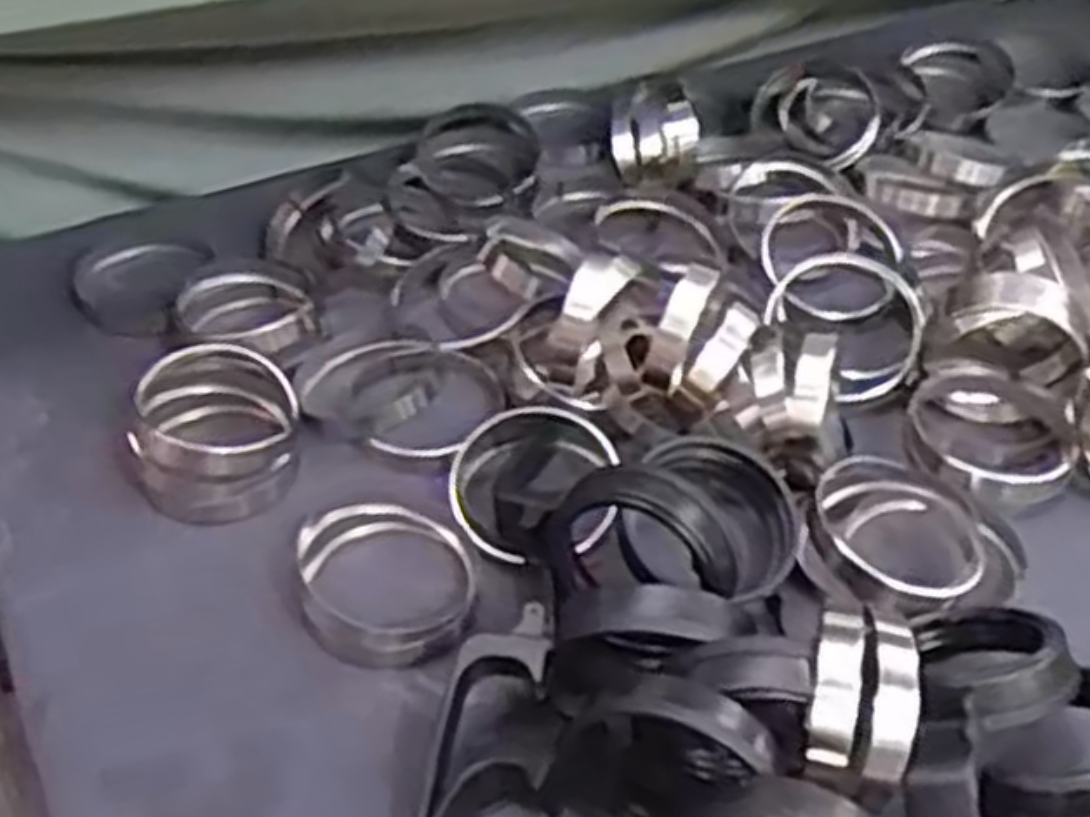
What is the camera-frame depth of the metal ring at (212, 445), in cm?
56.1
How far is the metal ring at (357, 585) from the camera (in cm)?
50.6
